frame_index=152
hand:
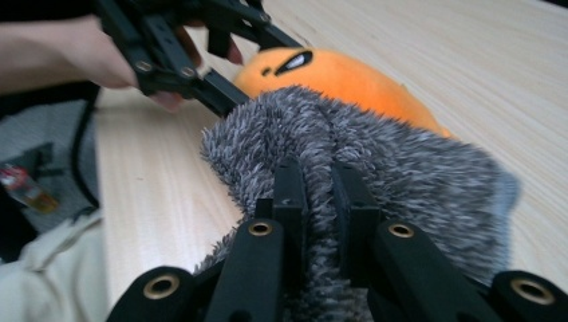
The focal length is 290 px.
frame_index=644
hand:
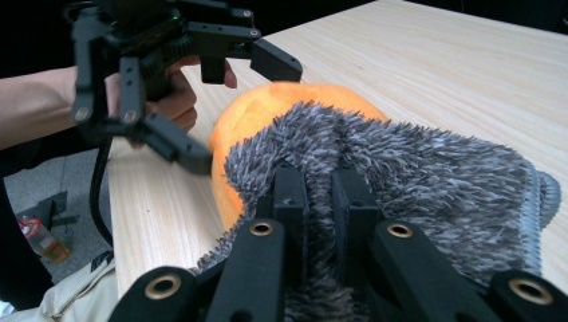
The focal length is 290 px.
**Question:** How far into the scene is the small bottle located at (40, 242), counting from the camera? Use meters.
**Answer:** about 0.968 m

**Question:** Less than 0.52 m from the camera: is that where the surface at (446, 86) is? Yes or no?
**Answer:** yes

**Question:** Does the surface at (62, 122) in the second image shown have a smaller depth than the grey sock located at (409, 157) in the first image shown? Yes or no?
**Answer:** no

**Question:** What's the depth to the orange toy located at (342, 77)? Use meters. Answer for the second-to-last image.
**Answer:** about 0.151 m

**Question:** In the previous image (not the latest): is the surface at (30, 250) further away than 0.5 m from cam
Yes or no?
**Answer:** no

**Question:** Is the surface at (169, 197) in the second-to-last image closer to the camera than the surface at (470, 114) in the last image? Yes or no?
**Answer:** yes

